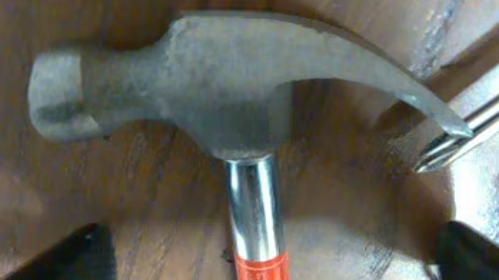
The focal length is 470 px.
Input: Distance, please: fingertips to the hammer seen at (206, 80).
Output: 45 mm.
